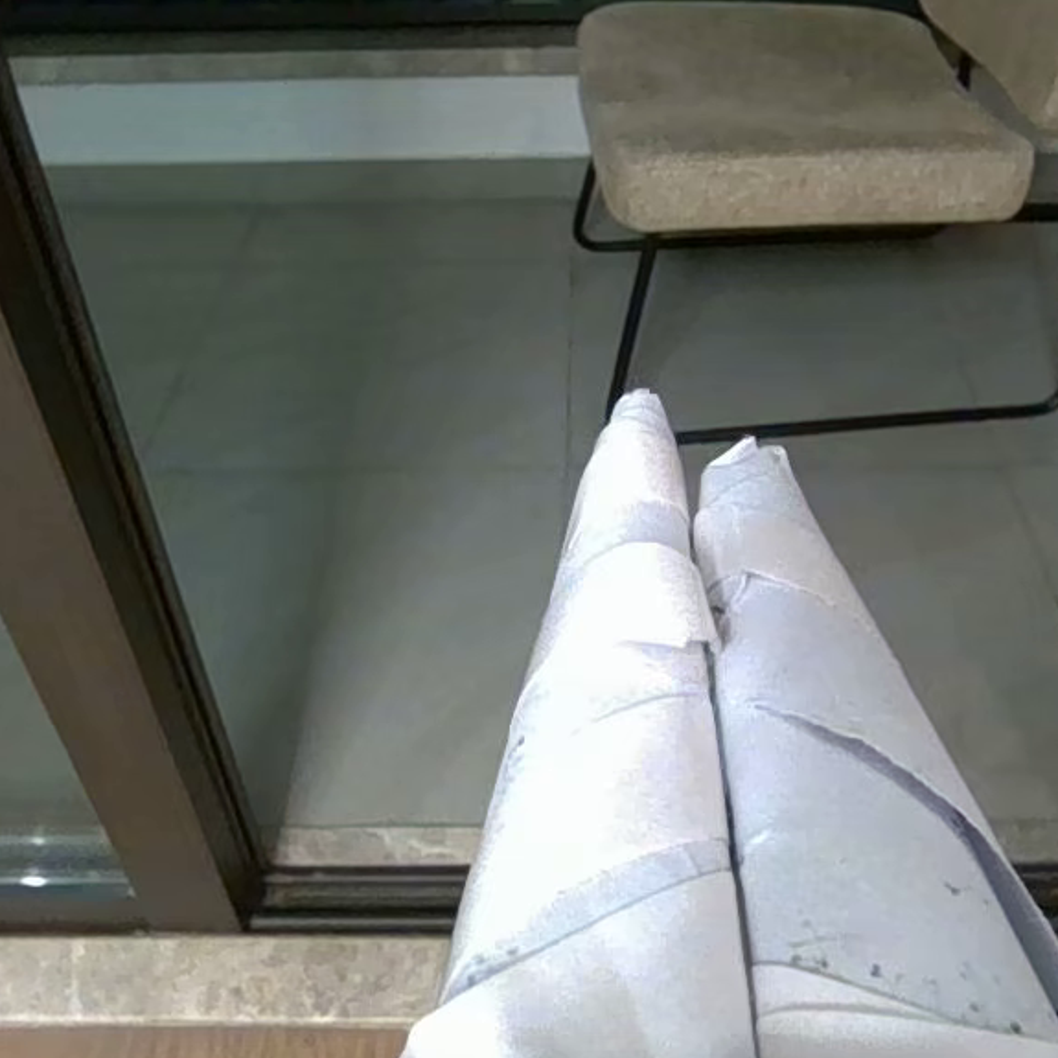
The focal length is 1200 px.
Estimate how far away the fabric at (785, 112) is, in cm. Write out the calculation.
Actual size ≈ 50.3 cm
Opposite edges: (584, 120), (978, 106)
Size in pixels = √((978 − 584)² + (120 − 106)²) = 394 px
Depth = focal length × actual size / size in pixels = 1200 × 50.3 / 394 = 153.2 cm
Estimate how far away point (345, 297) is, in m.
1.945
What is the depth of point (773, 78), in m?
1.590
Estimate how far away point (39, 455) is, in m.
0.713
